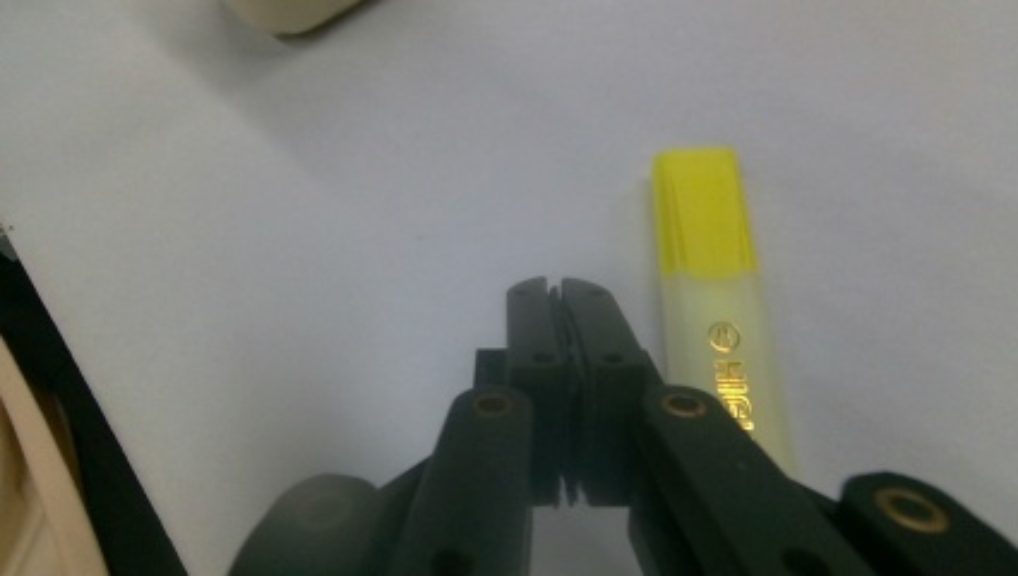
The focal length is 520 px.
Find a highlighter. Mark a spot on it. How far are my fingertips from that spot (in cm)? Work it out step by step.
Where the fingertips would meet: pixel (549, 317), depth ≈ 11.2 cm
Highlighter: pixel (714, 298), depth ≈ 13.0 cm
Forward = object depth - fingertip depth = 13.0 - 11.2 = 1.8 cm
Right of the fingertips ≈ 4.3 cm
Down from the fingertips ≈ -0.4 cm
Total distance = √(forward² + right² + down²) = √(1.8² + 4.3² + (-0.4)²) = 4.7 cm
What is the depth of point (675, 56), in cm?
18.0
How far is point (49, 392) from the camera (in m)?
0.16
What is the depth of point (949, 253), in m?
0.14
